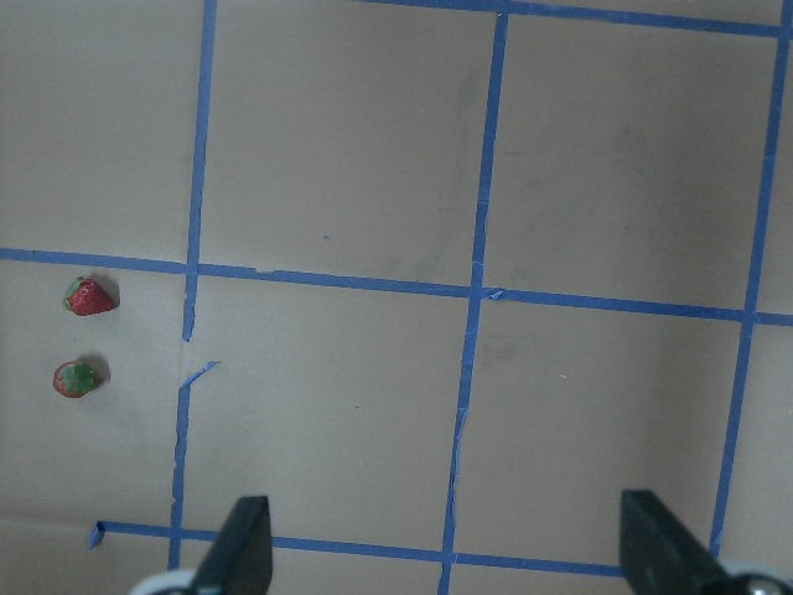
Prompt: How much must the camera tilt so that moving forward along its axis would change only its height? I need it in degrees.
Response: ~5°

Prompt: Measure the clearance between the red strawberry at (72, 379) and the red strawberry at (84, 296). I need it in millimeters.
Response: ~42 mm

